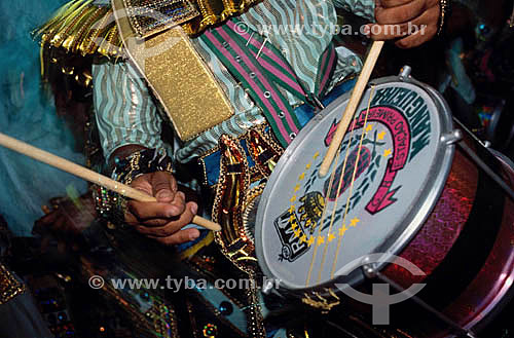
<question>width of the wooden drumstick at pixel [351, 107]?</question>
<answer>1.2 cm</answer>
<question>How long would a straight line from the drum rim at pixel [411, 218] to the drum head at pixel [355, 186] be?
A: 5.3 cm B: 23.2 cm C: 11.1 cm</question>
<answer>C</answer>
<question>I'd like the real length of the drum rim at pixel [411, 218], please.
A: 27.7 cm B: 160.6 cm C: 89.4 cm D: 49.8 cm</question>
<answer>A</answer>
